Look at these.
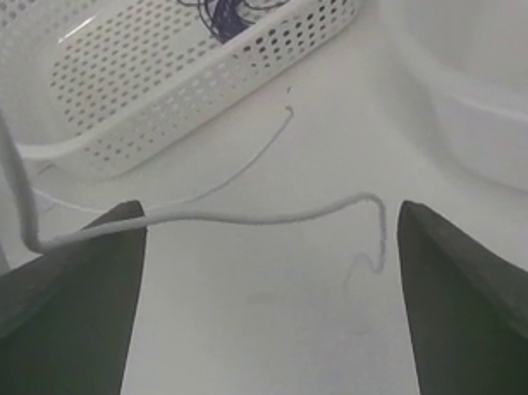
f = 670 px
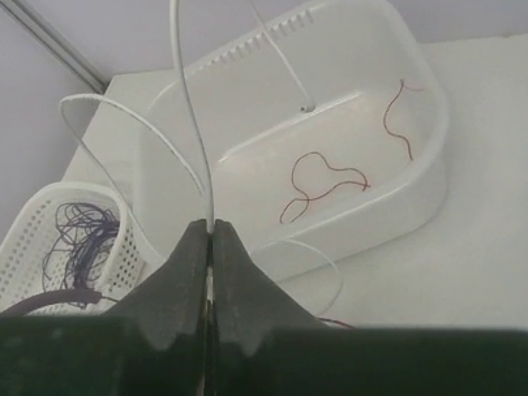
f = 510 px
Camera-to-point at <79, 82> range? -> 989 mm
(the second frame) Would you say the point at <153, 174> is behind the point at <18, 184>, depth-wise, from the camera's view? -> no
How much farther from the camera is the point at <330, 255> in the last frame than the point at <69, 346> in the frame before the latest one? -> 470 mm
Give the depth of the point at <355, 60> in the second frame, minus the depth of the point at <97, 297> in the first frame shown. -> 525 mm
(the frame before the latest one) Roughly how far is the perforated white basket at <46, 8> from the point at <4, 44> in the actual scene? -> 55 mm
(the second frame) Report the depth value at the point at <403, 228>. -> 558 mm
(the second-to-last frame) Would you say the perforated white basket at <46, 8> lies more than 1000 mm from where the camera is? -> no
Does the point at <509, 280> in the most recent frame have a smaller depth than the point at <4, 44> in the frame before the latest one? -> yes
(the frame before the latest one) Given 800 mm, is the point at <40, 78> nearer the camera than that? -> yes
